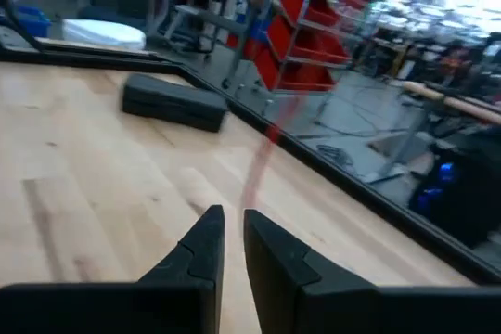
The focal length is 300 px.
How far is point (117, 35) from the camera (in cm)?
158.0
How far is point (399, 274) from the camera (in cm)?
29.0
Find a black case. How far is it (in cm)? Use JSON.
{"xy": [156, 98], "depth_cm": 42.9}
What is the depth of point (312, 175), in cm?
42.5
